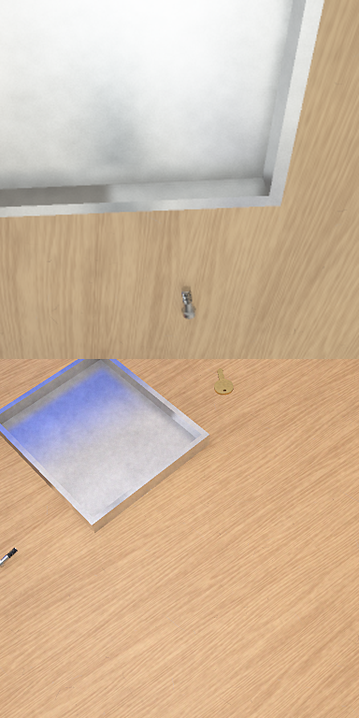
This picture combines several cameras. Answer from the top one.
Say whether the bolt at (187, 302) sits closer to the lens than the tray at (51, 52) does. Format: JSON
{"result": false}
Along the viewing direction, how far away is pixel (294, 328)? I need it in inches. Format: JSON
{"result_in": 14.4}
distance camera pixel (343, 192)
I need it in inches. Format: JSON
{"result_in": 11.7}
